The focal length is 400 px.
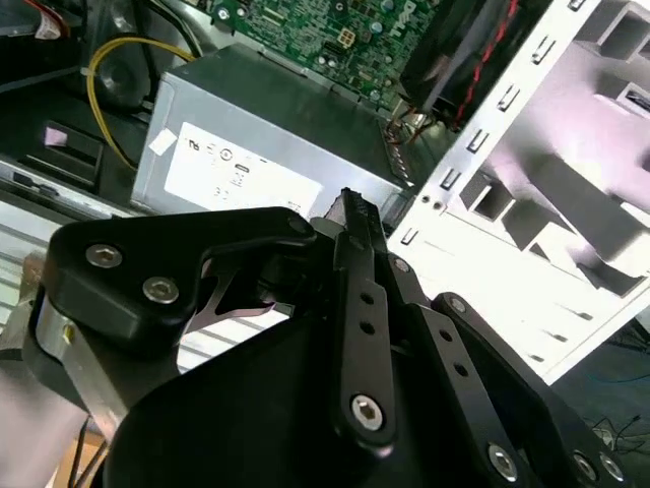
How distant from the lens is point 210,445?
0.188 ft

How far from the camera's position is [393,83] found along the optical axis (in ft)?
1.06

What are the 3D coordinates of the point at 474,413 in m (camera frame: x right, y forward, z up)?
(0.028, 0.074, -0.032)

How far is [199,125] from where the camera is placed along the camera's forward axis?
205mm

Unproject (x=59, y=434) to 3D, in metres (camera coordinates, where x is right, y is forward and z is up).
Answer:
(-0.261, 0.392, -0.191)

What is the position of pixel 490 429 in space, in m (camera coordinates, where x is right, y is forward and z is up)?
(0.030, 0.072, -0.034)

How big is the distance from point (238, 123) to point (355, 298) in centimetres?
14.1

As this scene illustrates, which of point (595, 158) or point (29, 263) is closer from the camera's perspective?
point (595, 158)

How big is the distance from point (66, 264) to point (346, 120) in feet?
0.76

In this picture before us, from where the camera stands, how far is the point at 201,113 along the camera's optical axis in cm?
20.1

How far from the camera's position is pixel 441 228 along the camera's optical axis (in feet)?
1.33

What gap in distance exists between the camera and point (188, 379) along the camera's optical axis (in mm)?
65

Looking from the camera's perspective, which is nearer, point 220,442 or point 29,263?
point 220,442

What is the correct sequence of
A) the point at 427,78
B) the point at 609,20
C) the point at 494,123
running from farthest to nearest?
the point at 609,20 > the point at 427,78 > the point at 494,123

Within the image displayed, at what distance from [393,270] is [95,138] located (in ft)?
0.61

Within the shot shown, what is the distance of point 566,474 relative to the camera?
2.99 inches

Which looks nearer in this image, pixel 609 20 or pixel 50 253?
pixel 50 253

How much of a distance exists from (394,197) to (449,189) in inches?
1.21

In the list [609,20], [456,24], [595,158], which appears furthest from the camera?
[595,158]

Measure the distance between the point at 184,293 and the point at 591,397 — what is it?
2178 millimetres

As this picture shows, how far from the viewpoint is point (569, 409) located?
0.09 meters

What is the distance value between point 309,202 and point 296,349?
0.488 ft

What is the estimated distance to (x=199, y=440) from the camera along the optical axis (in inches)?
2.25
